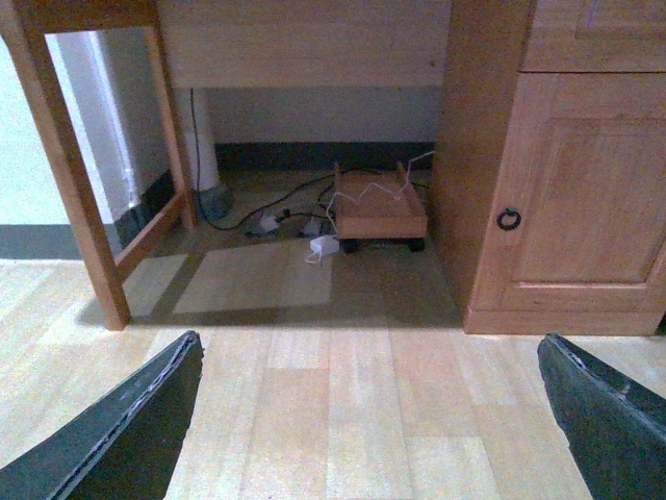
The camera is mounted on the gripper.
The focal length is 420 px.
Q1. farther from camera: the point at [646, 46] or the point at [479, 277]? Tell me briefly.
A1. The point at [479, 277] is further away.

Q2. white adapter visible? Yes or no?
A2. yes

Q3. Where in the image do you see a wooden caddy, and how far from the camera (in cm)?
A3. [380, 203], 128 cm

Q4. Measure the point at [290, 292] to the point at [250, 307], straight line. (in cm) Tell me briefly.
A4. Straight line: 11 cm.

